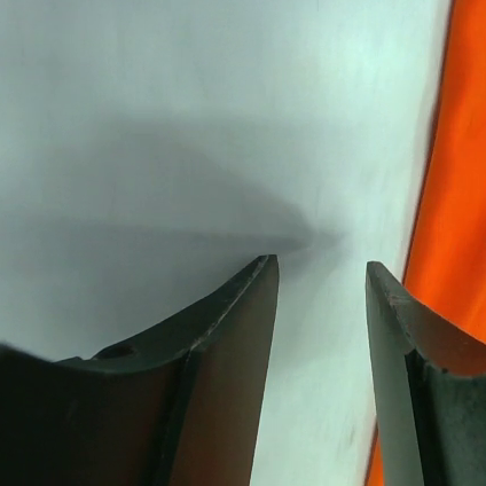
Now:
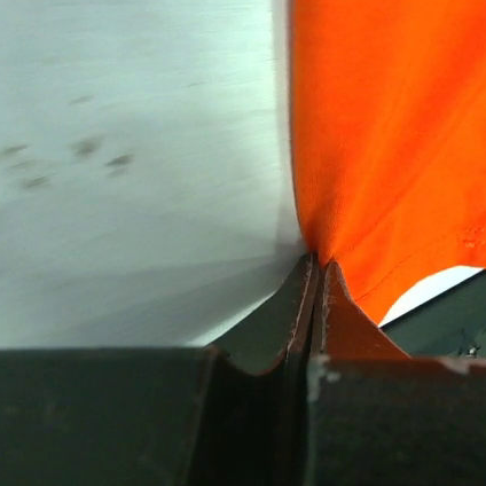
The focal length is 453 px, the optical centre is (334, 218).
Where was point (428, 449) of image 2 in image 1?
on the gripper
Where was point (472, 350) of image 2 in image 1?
out of view
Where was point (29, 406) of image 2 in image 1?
on the gripper
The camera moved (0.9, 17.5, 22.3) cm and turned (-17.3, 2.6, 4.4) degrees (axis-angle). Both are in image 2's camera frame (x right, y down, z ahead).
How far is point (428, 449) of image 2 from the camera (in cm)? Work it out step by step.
In image 1: it moves with the camera, so can't triangulate
Estimated depth ≈ 2.9 cm
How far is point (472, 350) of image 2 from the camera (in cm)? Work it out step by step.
In image 1: out of view, so can't triangulate
Estimated depth ≈ 32.0 cm
